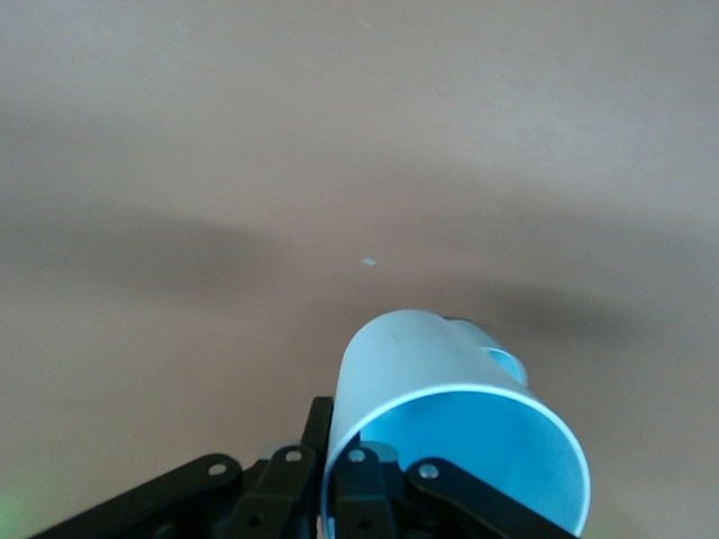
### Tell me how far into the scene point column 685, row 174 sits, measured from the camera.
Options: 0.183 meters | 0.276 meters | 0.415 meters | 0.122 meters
0.415 meters

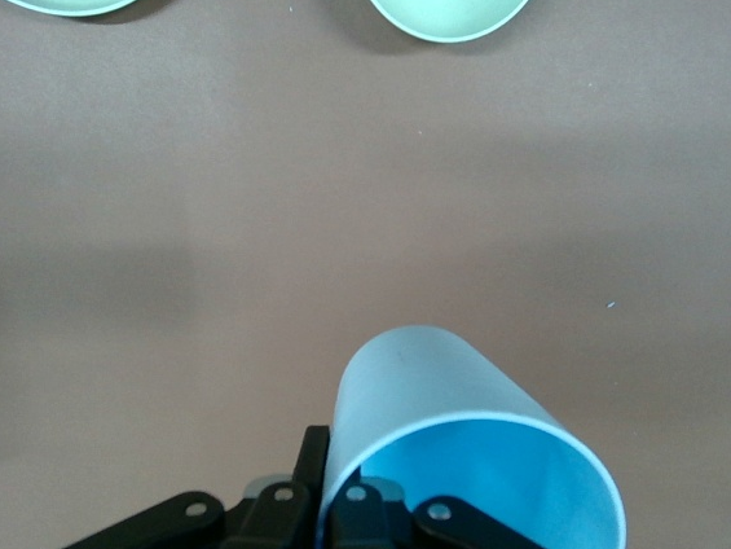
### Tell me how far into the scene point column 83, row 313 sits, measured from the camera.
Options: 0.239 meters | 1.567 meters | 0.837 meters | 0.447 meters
0.447 meters

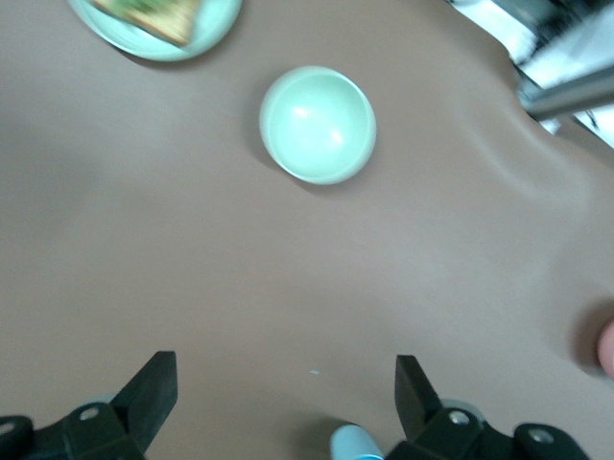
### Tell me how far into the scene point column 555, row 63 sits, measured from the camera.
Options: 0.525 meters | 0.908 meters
0.525 meters

